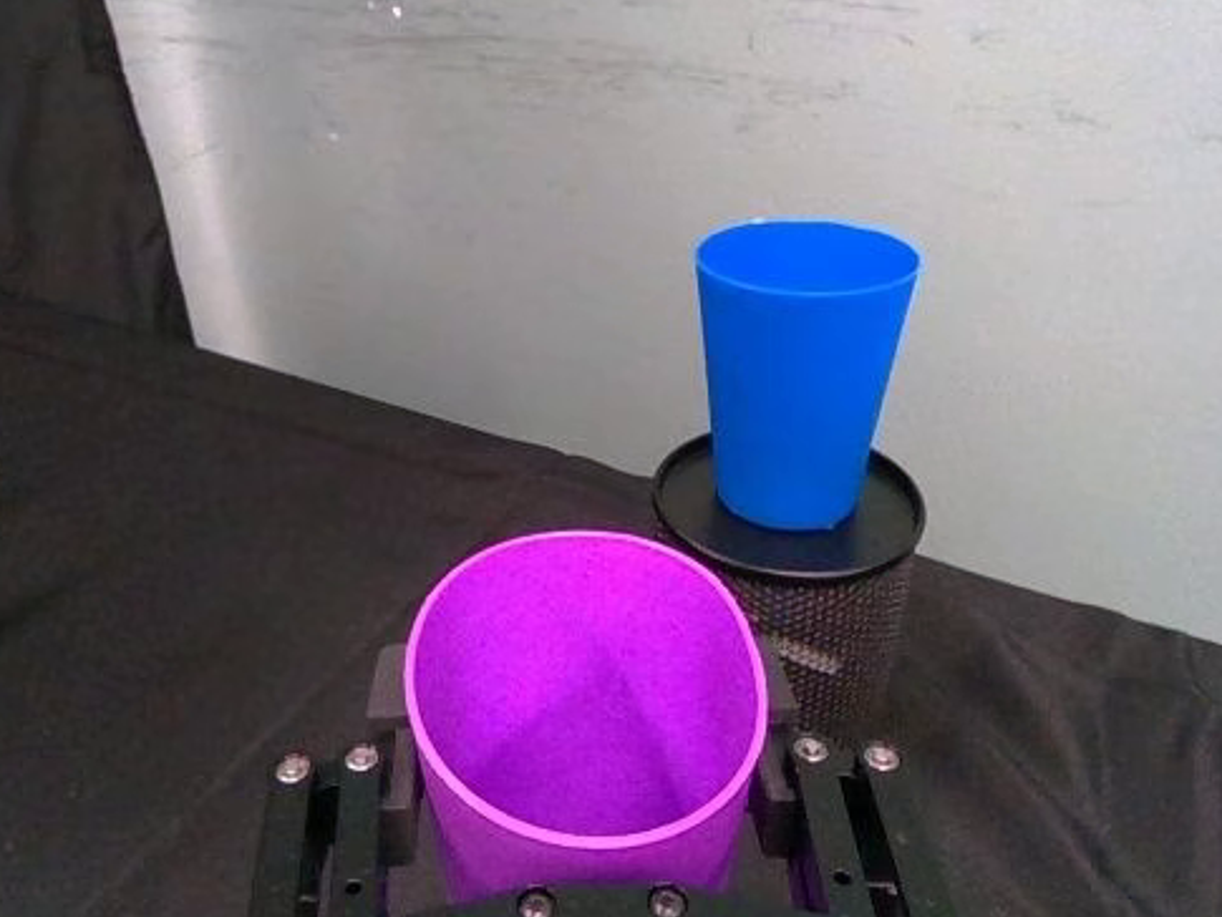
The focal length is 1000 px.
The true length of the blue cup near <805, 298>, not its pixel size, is 9.5 cm.
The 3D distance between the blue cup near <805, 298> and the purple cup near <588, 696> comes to 13.4 cm.
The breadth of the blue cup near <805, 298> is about 5.1 cm.
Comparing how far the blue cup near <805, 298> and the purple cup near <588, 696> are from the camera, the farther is the blue cup.
